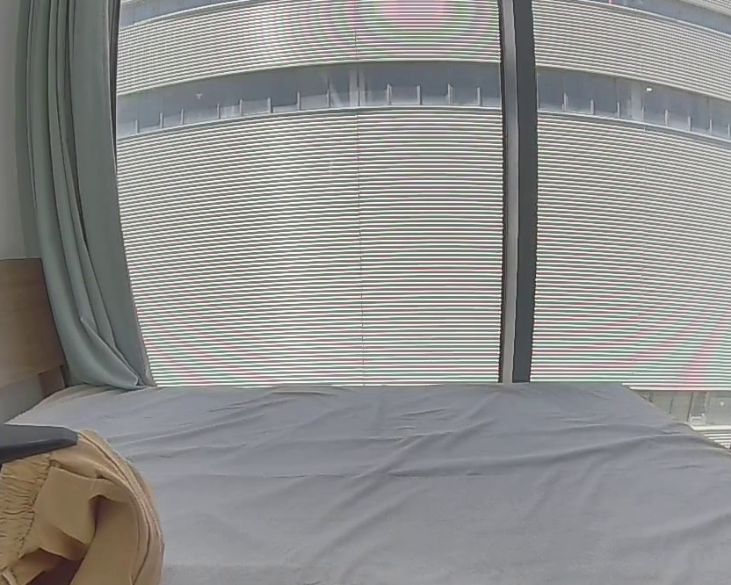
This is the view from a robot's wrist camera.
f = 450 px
direct distance the surface at <437, 232>–the surface at <18, 76> = 1.62 metres.
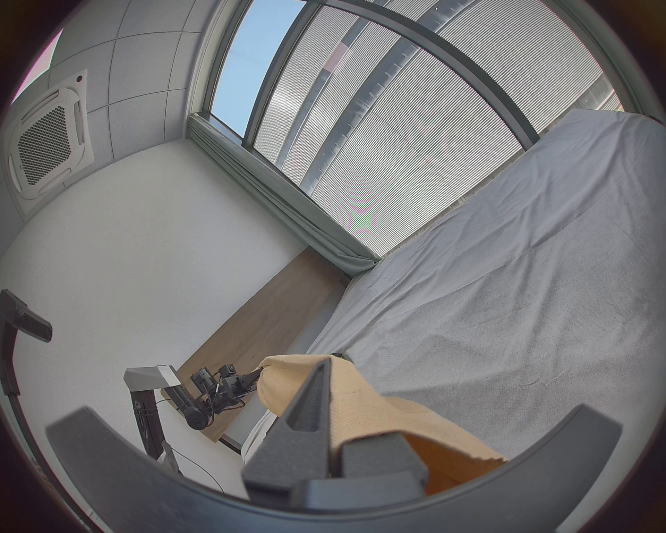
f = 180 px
direct distance the surface at <492, 298>–the surface at <295, 332> = 1.06 metres.
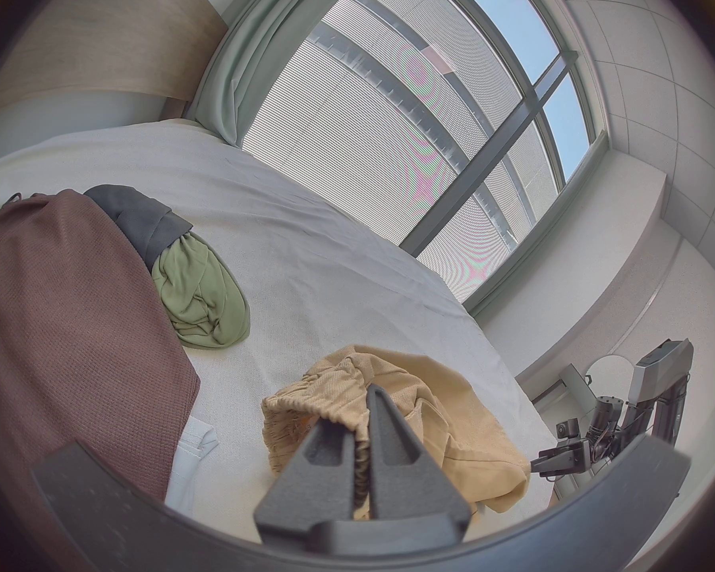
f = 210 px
direct distance the surface at <188, 374>–the surface at <362, 171> = 1.25 metres.
